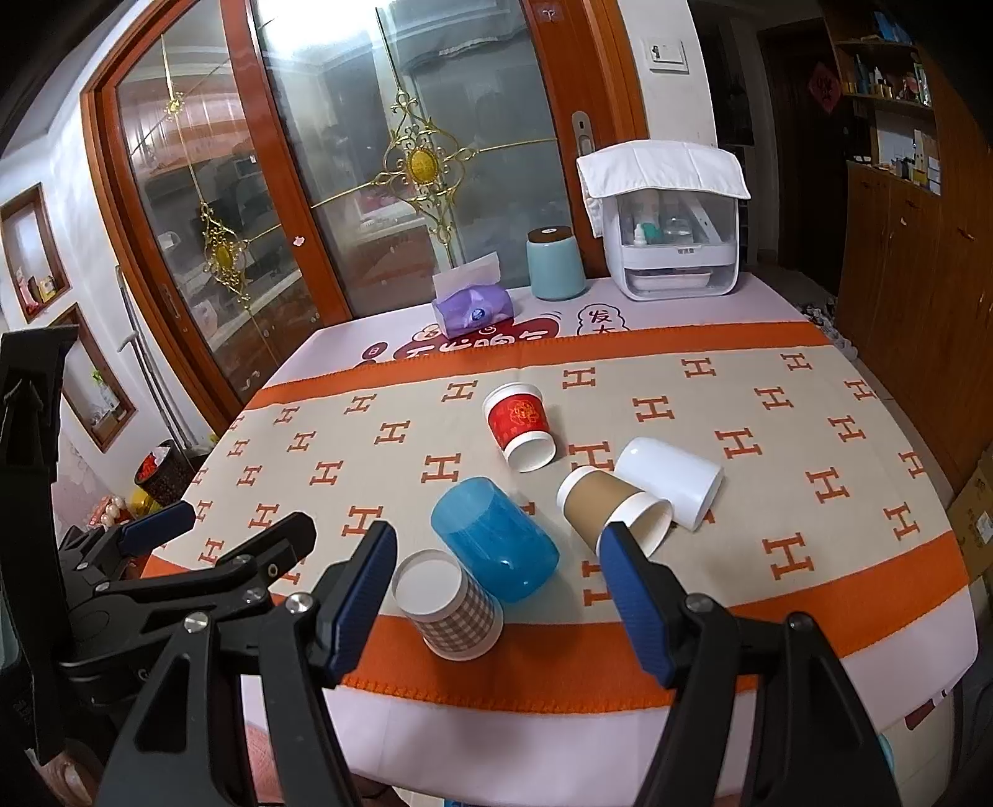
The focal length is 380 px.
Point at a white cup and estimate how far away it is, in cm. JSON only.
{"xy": [674, 475], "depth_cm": 29.4}
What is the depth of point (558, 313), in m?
0.673
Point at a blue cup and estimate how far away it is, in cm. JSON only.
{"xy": [504, 550], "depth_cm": 28.1}
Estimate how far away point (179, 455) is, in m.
1.193
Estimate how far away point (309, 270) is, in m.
0.826
